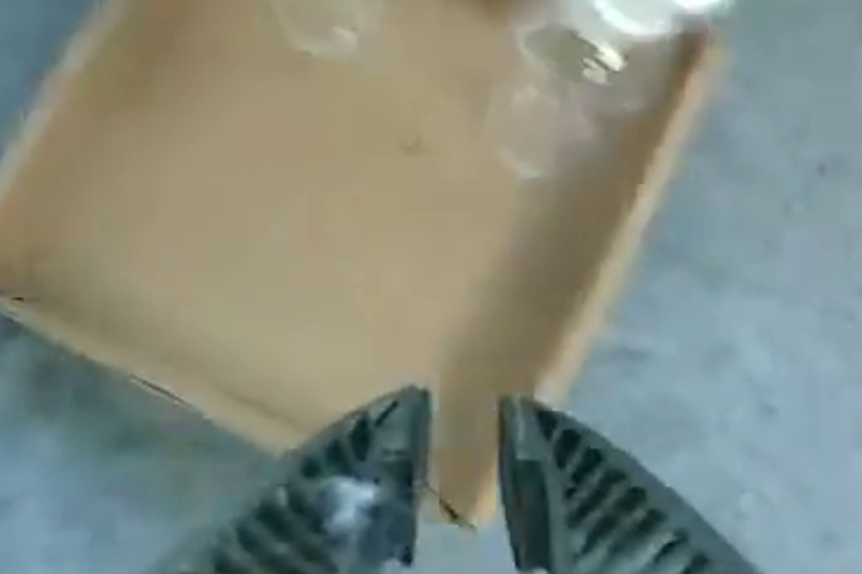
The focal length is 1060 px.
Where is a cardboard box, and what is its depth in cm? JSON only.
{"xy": [275, 232], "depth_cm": 31.0}
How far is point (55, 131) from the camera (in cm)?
27.3
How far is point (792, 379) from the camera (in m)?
0.33
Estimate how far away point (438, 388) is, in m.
0.31
